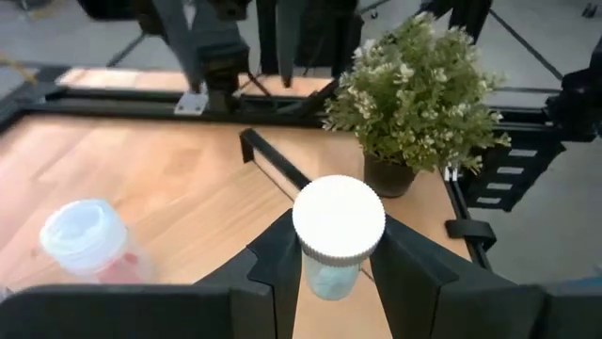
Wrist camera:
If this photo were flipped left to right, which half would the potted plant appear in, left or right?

left

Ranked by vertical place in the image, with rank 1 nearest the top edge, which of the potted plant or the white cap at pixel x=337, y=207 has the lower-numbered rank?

the potted plant

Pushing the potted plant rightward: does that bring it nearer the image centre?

no

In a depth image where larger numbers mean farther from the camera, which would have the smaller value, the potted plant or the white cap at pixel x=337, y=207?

the white cap

